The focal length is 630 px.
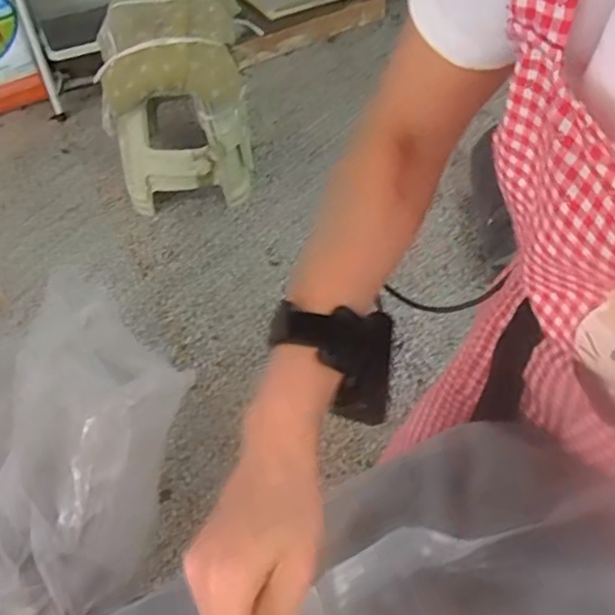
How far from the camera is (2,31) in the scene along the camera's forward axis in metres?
1.957

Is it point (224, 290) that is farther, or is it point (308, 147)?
point (308, 147)

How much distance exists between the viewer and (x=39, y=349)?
102.7 centimetres

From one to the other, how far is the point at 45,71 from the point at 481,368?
207.6 centimetres

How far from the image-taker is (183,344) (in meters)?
1.507

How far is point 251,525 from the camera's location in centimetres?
32.7

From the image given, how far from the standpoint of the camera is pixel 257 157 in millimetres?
1921

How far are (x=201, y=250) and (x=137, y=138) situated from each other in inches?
13.39

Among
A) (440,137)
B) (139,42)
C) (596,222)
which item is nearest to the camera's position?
(596,222)

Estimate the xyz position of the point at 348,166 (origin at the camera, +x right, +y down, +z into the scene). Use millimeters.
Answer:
(24, -87, 386)

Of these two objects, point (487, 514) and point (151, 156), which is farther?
point (151, 156)

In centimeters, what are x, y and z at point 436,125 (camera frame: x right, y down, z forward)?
(7.5, -10.7, 37.1)

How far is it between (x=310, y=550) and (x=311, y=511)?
1.9 cm

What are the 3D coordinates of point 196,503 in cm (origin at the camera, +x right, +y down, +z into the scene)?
(-22.1, 38.3, 127.1)

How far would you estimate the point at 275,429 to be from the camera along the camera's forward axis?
0.346 m

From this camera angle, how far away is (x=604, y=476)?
1.384ft

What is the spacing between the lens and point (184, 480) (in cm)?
130.6

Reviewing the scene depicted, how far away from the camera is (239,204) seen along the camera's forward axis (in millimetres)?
1774

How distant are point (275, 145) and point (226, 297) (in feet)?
2.037

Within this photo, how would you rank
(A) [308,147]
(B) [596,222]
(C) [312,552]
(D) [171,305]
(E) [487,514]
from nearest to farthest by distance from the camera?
1. (B) [596,222]
2. (C) [312,552]
3. (E) [487,514]
4. (D) [171,305]
5. (A) [308,147]

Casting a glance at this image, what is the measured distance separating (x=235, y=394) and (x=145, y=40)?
84.4 centimetres

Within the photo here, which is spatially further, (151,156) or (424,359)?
(151,156)

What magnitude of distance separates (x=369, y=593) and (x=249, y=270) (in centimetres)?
131.8
